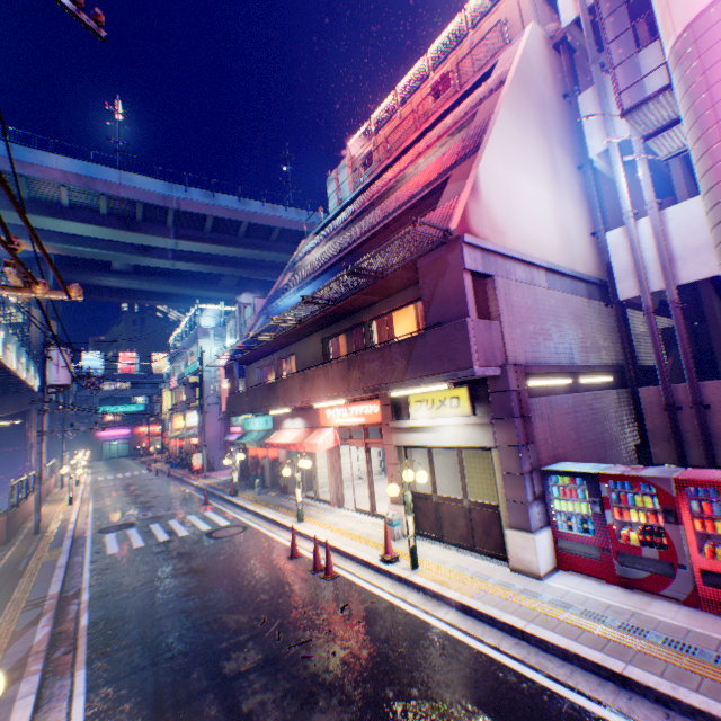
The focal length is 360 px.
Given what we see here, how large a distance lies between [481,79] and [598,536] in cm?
1675

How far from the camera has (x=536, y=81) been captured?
477 inches

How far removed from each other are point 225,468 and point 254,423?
13.3m

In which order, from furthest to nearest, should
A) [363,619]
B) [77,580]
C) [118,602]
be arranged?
[77,580], [118,602], [363,619]

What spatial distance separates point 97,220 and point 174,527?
32.1 m

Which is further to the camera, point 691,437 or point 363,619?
point 691,437

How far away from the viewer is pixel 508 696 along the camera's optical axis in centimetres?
473

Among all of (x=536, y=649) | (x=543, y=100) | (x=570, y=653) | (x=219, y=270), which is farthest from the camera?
(x=219, y=270)

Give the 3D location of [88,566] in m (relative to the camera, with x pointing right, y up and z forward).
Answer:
(-8.44, -6.38, 11.19)

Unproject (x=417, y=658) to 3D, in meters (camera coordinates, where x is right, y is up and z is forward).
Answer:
(0.89, -4.65, 5.62)

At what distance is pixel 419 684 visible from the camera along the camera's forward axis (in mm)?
5094

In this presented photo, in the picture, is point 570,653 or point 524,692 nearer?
point 524,692

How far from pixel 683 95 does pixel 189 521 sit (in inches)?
763

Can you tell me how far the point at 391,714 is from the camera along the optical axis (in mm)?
4633

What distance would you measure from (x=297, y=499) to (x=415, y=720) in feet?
29.5

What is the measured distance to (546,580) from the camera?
7.18m

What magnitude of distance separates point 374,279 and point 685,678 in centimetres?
905

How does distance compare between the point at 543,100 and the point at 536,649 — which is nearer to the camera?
the point at 536,649

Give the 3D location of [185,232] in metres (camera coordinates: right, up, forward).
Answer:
(-18.37, 13.41, 37.81)

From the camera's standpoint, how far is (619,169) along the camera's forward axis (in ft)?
33.2

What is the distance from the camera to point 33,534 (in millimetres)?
14961

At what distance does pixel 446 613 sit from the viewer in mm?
6734

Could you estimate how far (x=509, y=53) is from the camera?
43.2ft
